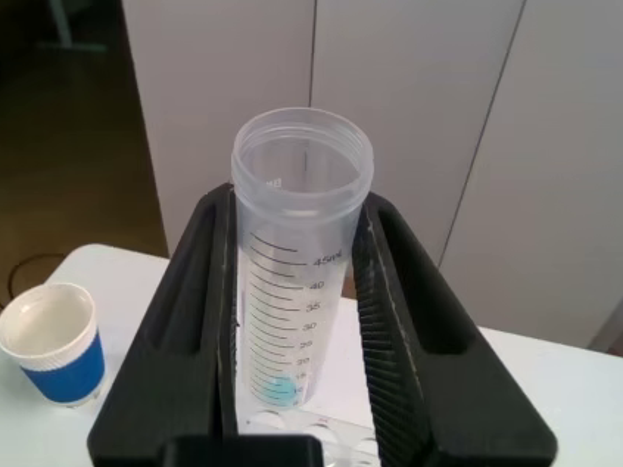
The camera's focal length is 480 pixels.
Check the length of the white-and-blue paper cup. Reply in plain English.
My estimate is 10.0 centimeters.
